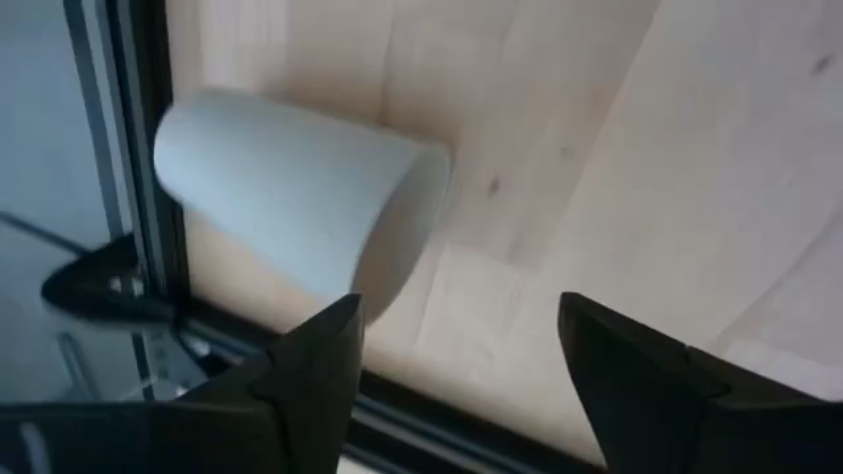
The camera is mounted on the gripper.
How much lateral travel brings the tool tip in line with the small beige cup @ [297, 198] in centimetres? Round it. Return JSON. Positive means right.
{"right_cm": -5}

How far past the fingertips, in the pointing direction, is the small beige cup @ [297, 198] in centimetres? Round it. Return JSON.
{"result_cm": 4}

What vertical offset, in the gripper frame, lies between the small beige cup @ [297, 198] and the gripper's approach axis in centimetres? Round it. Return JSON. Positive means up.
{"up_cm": 2}

